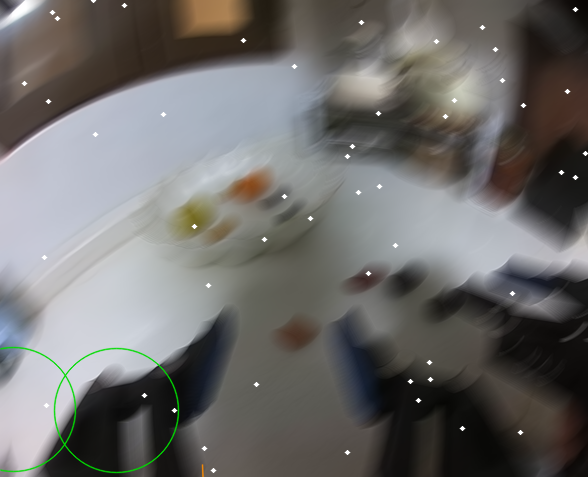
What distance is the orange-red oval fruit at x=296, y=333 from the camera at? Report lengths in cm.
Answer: 20.1
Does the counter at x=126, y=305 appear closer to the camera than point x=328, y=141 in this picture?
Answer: yes
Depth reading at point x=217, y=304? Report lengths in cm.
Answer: 24.4
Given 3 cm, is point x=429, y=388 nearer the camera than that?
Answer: no
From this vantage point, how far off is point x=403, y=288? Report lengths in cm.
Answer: 23.0
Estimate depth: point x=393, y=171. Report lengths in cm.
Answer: 48.4
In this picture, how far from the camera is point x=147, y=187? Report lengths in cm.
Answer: 36.4
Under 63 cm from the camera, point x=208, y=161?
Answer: yes
